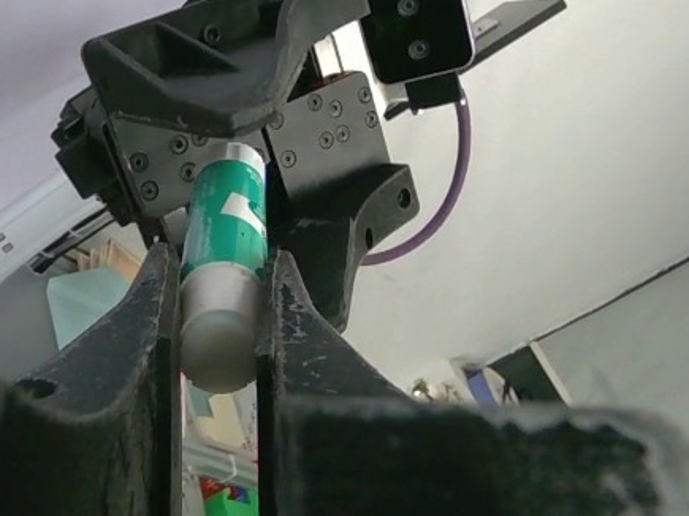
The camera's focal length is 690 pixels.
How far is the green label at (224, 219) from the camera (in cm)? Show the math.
Real size ≈ 1.7 cm
Edge pixels: (189, 219), (265, 219)
Size in pixels = 265 − 189 = 76 px
Distance from the camera = focal length × real size ÷ size in pixels = 690 × 1.7 ÷ 76 = 15.4 cm
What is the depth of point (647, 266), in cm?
208.6
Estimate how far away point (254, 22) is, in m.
0.230
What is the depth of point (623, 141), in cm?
152.9
